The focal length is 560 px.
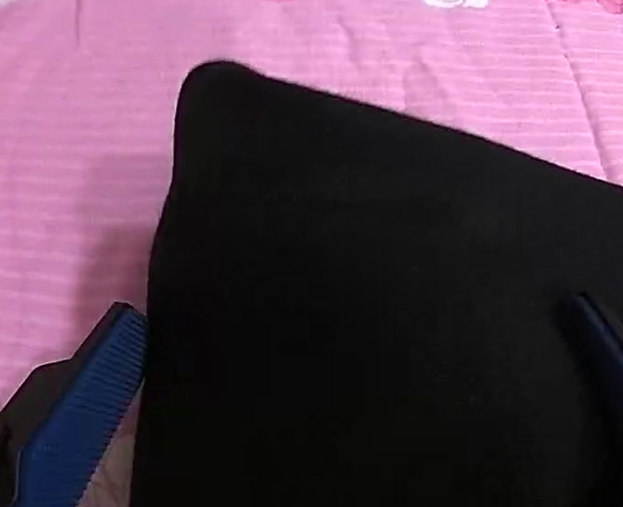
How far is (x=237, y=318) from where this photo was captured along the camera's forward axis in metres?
0.12

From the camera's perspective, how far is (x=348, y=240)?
12.4cm

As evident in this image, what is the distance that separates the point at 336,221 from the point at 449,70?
9.8cm

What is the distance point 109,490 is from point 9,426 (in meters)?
0.05

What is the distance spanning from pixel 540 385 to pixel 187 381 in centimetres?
7.4

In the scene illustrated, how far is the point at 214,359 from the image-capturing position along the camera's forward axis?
119 mm

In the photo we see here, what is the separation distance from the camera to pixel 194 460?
111mm

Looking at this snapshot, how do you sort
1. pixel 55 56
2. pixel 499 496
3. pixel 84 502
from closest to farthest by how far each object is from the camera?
1. pixel 499 496
2. pixel 84 502
3. pixel 55 56

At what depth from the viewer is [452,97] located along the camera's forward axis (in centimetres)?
18.6

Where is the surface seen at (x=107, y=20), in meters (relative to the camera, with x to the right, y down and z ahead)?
(-0.081, -0.087, 0.195)

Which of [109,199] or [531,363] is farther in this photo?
[109,199]

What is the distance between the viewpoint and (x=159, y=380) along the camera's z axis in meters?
0.12

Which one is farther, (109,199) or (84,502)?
(109,199)

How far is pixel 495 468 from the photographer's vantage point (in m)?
0.10

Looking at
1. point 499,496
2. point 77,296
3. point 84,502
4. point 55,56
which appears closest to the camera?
point 499,496

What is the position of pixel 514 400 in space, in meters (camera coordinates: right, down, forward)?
(0.040, 0.031, 0.107)

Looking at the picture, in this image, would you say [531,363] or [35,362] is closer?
[531,363]

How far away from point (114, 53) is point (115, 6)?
0.093 ft

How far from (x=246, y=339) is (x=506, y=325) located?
0.181ft

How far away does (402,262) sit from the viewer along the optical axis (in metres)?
0.12

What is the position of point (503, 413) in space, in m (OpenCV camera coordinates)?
(0.037, 0.033, 0.105)

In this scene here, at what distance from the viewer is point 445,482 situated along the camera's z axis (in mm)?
100

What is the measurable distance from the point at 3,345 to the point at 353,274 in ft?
0.32
